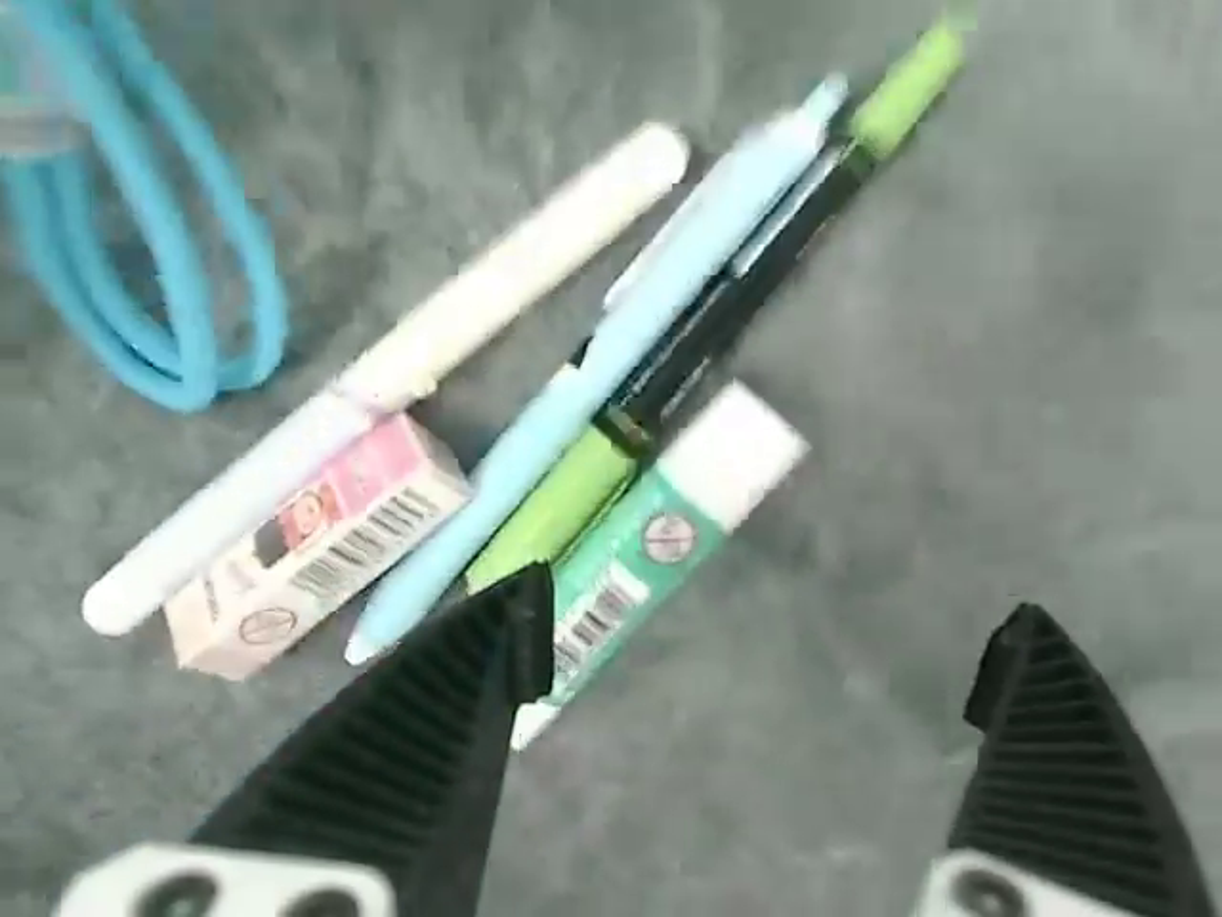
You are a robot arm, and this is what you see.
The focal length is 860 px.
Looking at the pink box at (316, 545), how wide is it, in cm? 2.1 cm
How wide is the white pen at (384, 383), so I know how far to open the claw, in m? 0.013 m
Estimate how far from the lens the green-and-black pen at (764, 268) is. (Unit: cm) 16.0 cm
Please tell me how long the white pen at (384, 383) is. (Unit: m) 0.142 m
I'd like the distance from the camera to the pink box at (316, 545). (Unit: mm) 153 mm
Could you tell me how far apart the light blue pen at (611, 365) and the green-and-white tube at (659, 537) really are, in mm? 33 mm
